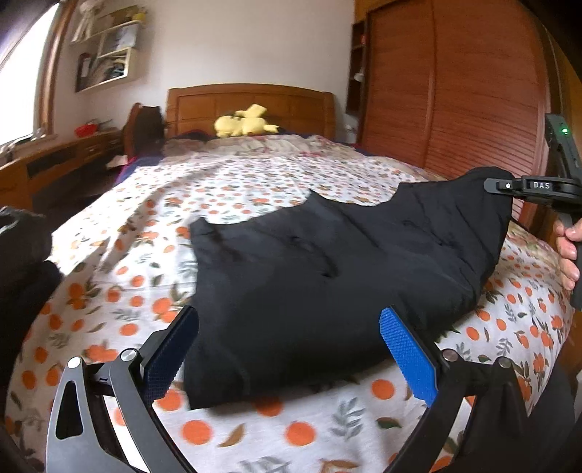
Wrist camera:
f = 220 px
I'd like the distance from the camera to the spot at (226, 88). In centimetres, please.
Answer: 148.7
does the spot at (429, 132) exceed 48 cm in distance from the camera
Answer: Yes.
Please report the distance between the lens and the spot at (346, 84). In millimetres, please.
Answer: 1762
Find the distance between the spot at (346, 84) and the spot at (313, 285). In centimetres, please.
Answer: 231.9
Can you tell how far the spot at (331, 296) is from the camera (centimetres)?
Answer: 19.0
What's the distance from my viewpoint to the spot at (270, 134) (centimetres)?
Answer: 153.2
